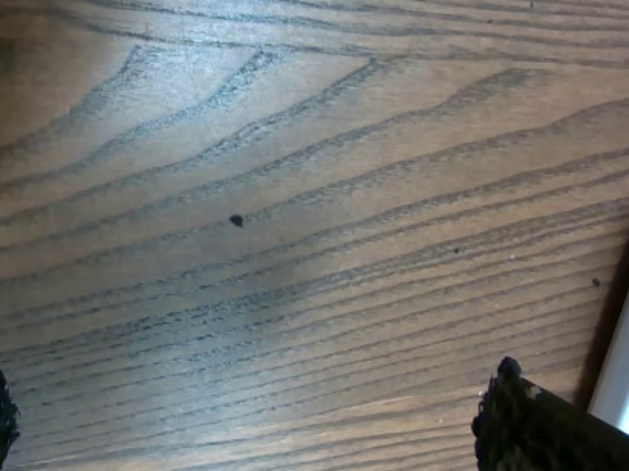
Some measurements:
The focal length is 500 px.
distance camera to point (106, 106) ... 117mm
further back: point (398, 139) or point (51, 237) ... point (398, 139)
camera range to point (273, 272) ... 151mm
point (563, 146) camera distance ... 180mm
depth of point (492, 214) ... 178mm
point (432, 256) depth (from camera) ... 174mm
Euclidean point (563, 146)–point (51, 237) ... 167mm
